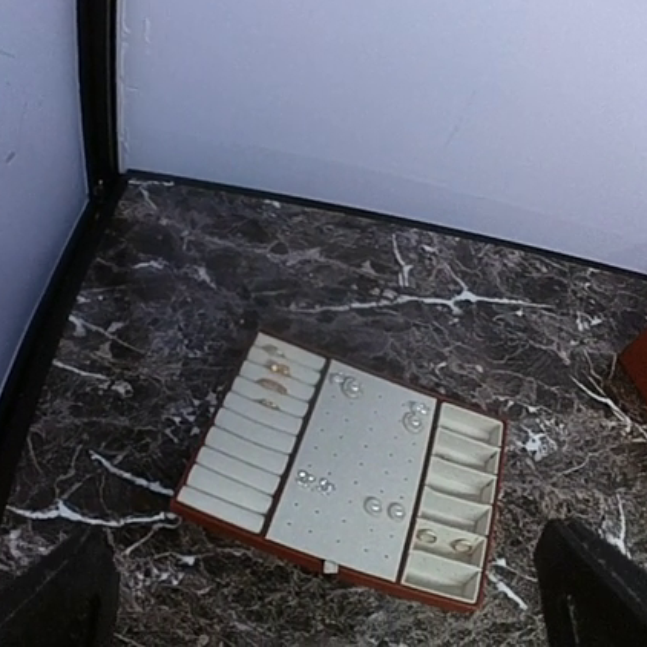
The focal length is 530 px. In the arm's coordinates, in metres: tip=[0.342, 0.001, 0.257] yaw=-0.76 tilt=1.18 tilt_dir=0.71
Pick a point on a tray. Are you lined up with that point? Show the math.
Tray: at (353, 440)
Where the gripper would land if lowered straight down: (234, 640)
Offset right in the picture ≈ 0.071 m
Offset up in the picture ≈ 0.138 m
Picture right, in the arm's axes = (cos(yaw), sin(yaw)) = (cos(-0.76), sin(-0.76)) = (0.725, -0.689)
Picture up, in the arm's axes = (-sin(yaw), cos(yaw)) = (0.689, 0.725)
Move = offset right · picture right + offset up · picture up = 0.071 · (0.725, -0.689) + 0.138 · (0.689, 0.725) = (0.147, 0.051) m
Goal = tip + move = (0.342, 0.001) + (0.147, 0.051) = (0.489, 0.052) m
Distance to move = √(0.147² + 0.051²) = 0.156 m
Lined up (within 0.02 m)? 0.156 ≥ 0.02, so no
